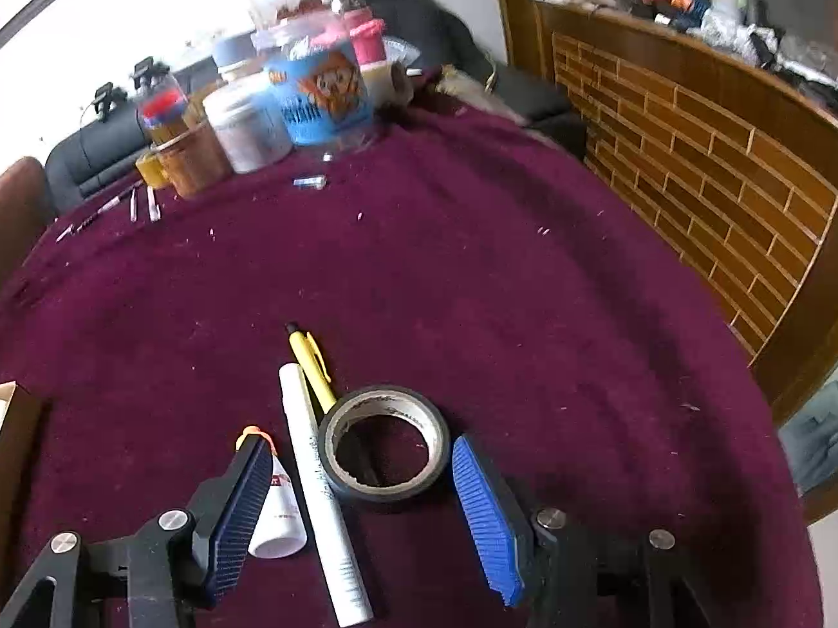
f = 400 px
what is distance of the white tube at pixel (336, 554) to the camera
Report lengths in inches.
5.8

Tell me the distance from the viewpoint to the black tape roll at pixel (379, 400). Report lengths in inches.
7.2

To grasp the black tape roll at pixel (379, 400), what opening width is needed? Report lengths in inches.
2.2

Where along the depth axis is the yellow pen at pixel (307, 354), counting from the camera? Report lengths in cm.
22.4

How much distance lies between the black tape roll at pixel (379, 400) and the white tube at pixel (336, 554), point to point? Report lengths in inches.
2.9

